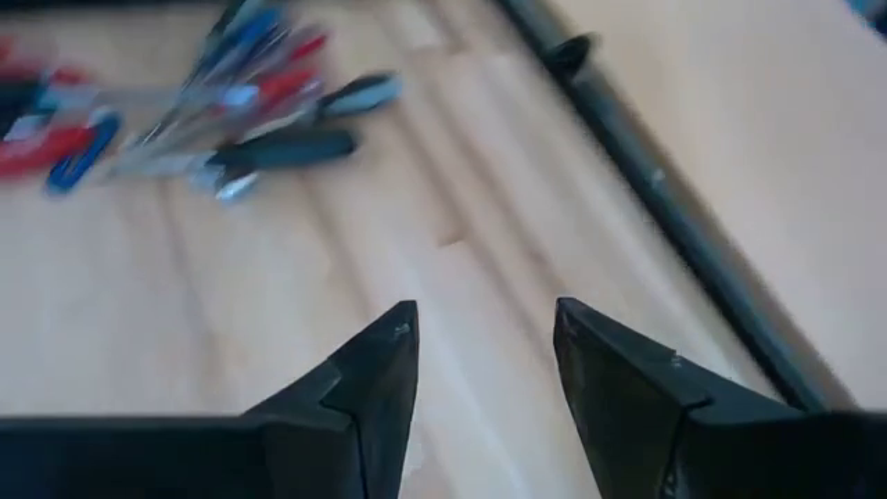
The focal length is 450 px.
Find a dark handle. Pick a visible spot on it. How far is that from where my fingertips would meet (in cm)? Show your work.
Where the fingertips would meet: at (485, 323), depth ≈ 10.9 cm
Dark handle: at (284, 150), depth ≈ 35.8 cm
Ahead = object depth − fingertip depth = 35.8 − 10.9 = 24.9 cm
Right of the fingertips ≈ -13.5 cm
Down from the fingertips ≈ -9.5 cm
Straight-line distance = √(ahead² + right² + down²) = √(24.9² + (-13.5)² + (-9.5)²) = 29.9 cm
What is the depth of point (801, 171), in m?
0.590
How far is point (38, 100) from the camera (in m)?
0.315
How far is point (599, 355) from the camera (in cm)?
8.2
